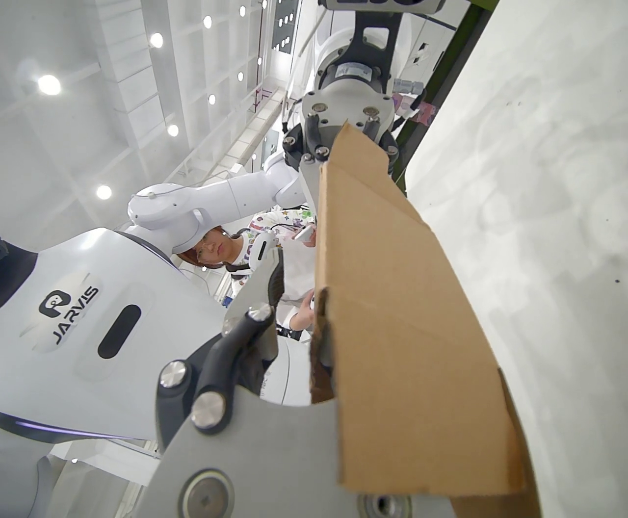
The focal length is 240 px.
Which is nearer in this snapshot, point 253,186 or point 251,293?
point 251,293

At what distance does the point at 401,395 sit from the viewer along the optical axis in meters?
0.061

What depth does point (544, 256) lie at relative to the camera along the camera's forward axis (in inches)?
7.27

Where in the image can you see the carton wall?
(392, 319)

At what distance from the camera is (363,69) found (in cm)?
18.4

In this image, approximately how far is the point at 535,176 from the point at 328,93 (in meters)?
0.214

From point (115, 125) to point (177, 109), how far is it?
47.01 inches

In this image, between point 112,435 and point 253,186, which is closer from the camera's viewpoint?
point 112,435

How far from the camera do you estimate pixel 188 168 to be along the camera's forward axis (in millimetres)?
5201

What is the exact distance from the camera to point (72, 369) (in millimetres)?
241

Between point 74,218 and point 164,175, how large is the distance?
177.3 centimetres

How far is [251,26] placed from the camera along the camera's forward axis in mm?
5358

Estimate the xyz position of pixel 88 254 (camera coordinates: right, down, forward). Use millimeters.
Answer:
(-308, 12, 312)

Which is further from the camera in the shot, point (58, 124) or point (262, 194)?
point (58, 124)

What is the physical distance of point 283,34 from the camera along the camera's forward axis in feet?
17.954

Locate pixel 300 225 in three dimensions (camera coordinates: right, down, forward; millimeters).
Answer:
(-29, -87, 943)

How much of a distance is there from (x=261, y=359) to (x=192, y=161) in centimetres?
610.4

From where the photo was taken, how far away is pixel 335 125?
16.9cm
